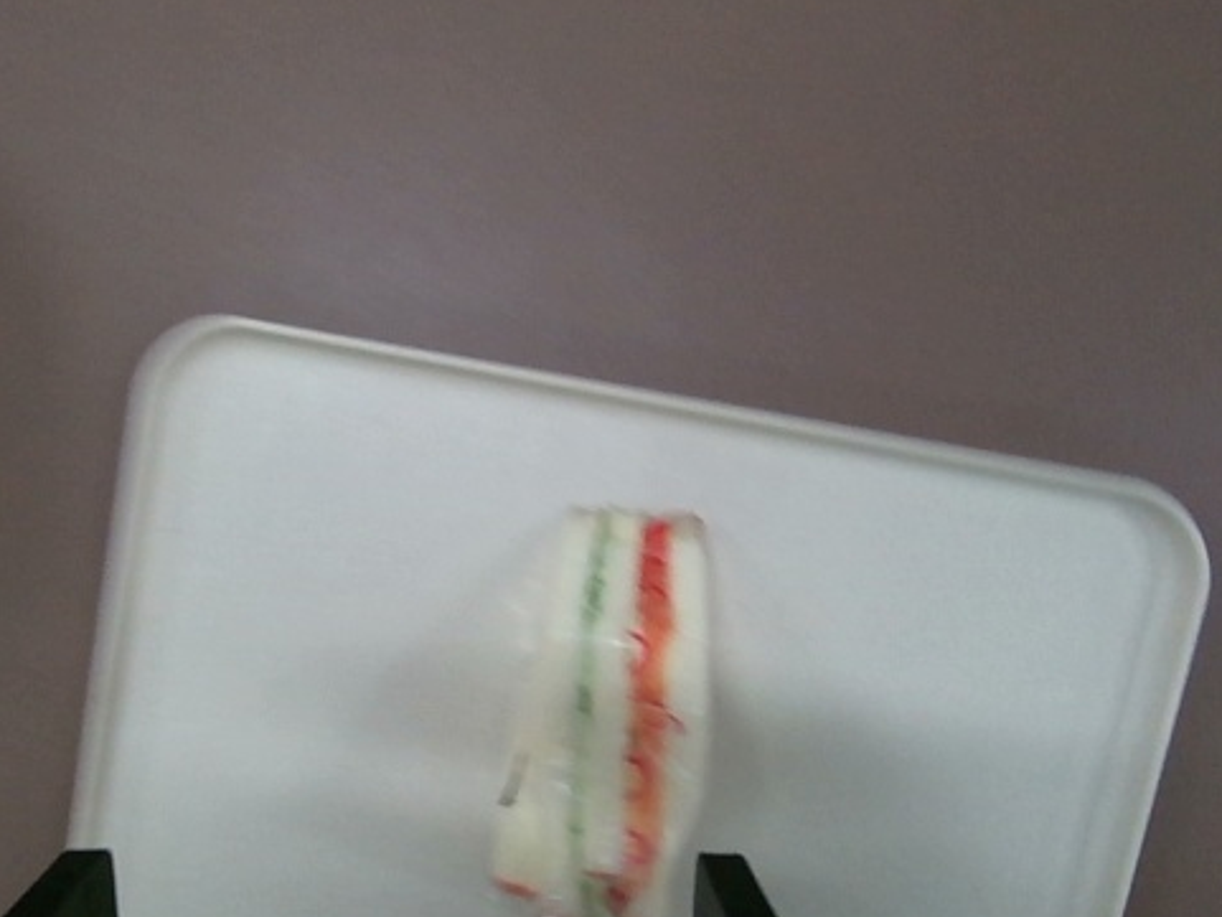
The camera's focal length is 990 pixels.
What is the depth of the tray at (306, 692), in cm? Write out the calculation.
Real size: about 38.9 cm
Opposite edges: (93, 661), (1138, 849)
Apparent size = sqrt((1138 - 93)^2 + (849 - 661)^2) = 1062 px
Depth = focal length * real size / apparent size = 990 * 38.9 / 1062 = 36.3 cm
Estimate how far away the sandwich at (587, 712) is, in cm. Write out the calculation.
Real size: about 6.1 cm
Opposite edges: (519, 699), (710, 738)
Apparent size = sqrt((710 - 519)^2 + (738 - 699)^2) = 195 px
Depth = focal length * real size / apparent size = 990 * 6.1 / 195 = 31.0 cm
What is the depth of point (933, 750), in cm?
35.3
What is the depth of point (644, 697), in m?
0.31
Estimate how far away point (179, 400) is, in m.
0.36
